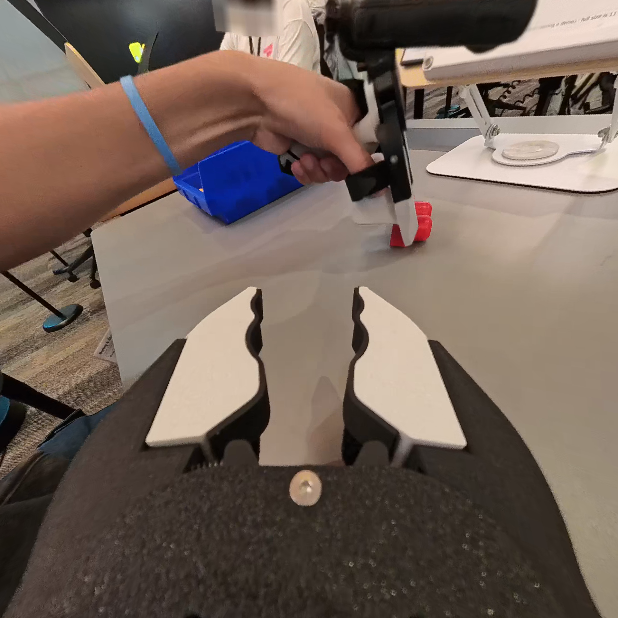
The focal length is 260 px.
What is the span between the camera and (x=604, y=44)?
0.203 m

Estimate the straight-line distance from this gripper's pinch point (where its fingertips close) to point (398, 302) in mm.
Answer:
123

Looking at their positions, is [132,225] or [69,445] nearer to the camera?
[69,445]

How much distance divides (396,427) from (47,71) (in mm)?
5349

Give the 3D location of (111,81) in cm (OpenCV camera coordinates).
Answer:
(-208.7, -240.3, 274.0)

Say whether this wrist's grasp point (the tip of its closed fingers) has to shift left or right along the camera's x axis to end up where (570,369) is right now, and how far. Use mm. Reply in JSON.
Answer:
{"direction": "right", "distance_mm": 165}

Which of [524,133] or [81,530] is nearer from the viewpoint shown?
[81,530]

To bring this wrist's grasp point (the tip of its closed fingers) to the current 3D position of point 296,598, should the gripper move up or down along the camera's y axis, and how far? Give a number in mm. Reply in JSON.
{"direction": "down", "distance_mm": 52}

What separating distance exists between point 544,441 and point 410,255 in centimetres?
18.9

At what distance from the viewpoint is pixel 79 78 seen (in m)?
3.293

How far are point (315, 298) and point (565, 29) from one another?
1.053 ft

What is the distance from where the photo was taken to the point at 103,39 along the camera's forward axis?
2.574m

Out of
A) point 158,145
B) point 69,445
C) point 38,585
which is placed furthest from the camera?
point 69,445

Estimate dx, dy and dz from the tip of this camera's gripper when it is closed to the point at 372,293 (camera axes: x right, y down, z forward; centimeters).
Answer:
(3.0, 0.3, -2.6)

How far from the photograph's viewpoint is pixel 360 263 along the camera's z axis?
0.286 m

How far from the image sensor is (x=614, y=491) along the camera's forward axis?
0.121 m

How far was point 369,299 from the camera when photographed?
11.4cm

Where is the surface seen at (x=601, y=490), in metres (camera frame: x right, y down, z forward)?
(0.138, 0.086, 0.123)

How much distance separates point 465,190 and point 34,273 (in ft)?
11.671

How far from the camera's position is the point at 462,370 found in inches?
3.16

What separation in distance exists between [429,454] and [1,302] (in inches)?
133.59

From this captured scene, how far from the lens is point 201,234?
1.453 feet

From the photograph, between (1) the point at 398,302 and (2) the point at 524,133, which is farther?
(2) the point at 524,133

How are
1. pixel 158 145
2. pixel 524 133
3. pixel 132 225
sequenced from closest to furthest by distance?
pixel 158 145 → pixel 524 133 → pixel 132 225

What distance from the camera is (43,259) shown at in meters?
2.692

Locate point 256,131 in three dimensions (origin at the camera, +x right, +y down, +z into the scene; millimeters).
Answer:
(-48, -160, 234)
